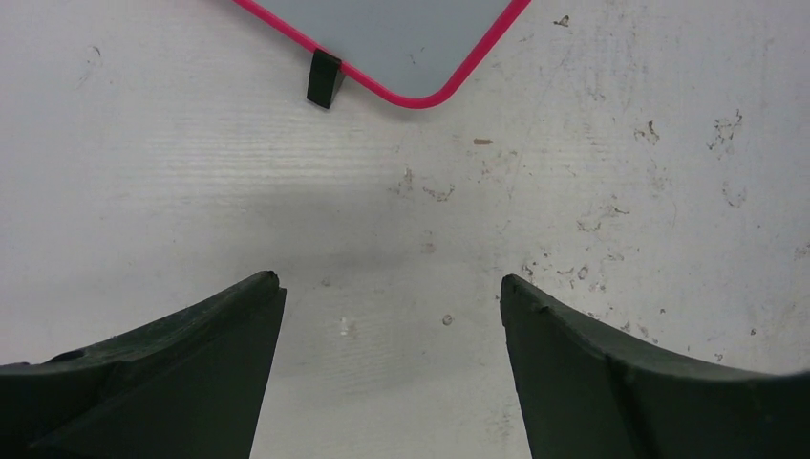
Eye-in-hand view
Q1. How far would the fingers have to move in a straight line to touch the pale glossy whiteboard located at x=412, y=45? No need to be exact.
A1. I'd put it at 11 cm.

